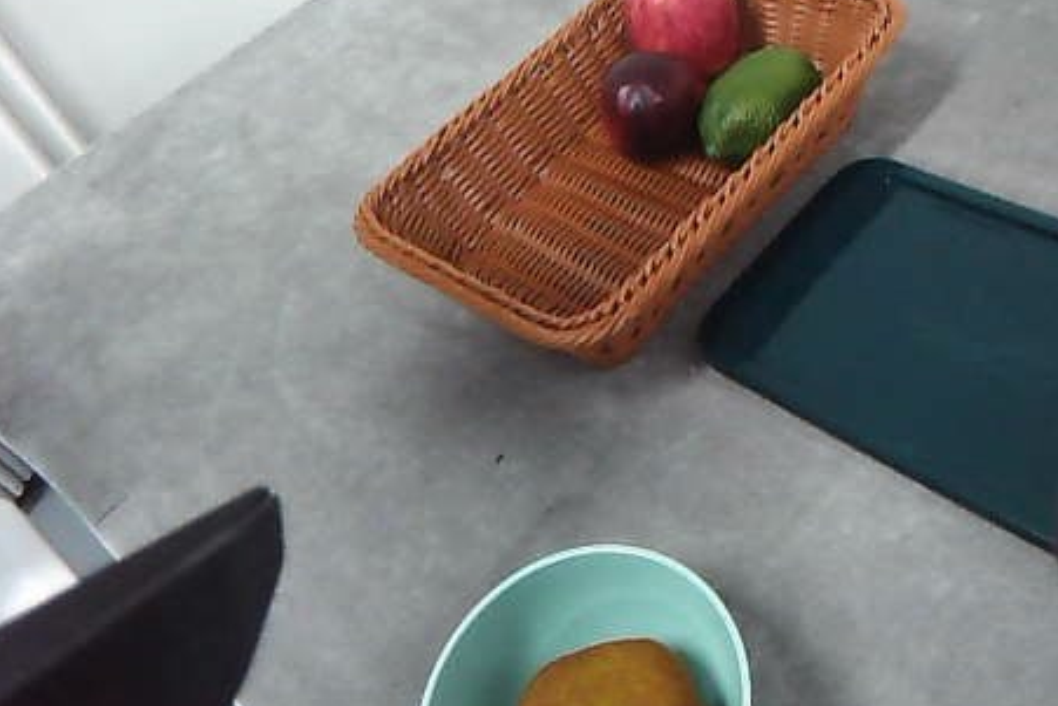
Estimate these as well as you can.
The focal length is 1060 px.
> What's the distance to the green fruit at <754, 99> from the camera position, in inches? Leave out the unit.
22.1
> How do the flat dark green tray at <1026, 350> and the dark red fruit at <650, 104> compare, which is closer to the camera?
flat dark green tray
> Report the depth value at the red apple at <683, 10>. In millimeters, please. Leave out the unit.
614
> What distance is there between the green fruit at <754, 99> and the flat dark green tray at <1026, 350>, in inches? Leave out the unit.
7.5
